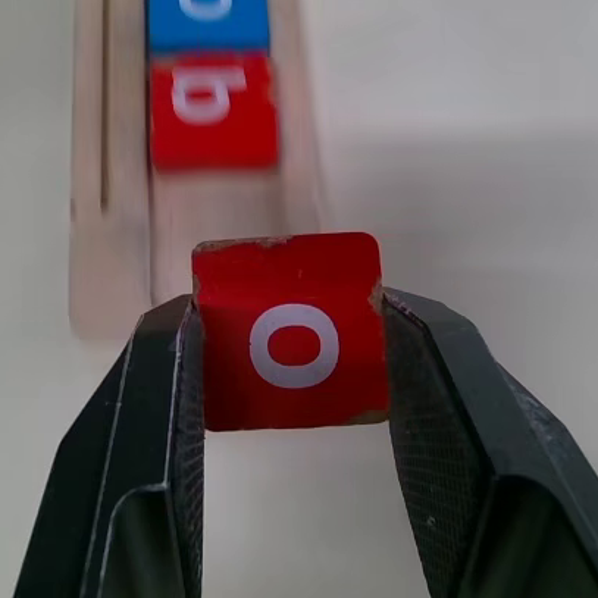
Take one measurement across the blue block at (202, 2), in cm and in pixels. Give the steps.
Physical size ≈ 3.1 cm
Endpoints: (149, 2), (266, 2)
Size in pixels = 266 - 149 = 117 px
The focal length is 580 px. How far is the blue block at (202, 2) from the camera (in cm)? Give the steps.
Depth = focal length * physical size / size in pixels = 580 * 3.1 / 117 = 15.4 cm
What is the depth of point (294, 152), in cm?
14.6
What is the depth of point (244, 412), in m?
0.094
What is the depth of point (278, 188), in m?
0.144
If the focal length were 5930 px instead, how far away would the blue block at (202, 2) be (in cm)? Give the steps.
Depth = focal length * physical size / size in pixels = 5930 * 3.1 / 117 = 157.1 cm
